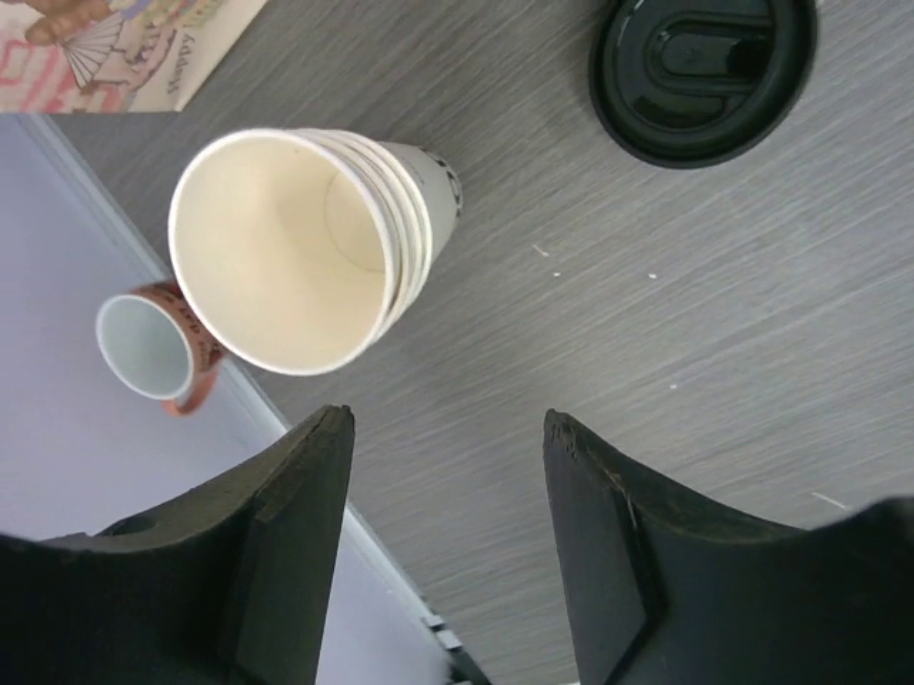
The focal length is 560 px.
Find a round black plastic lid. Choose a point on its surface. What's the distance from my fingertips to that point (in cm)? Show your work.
Where the fingertips would meet: pixel (445, 414), depth ~ 14.9 cm
Round black plastic lid: pixel (693, 77), depth ~ 22.7 cm
Forward = object depth - fingertip depth = 22.7 - 14.9 = 7.8 cm
Right of the fingertips ~ 9.9 cm
Down from the fingertips ~ -12.8 cm
Total distance = sqrt(forward**2 + right**2 + down**2) = sqrt(7.8**2 + 9.9**2 + (-12.8)**2) = 18.0 cm
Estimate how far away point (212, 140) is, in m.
0.37
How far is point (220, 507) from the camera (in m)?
0.08
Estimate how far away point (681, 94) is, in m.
0.23
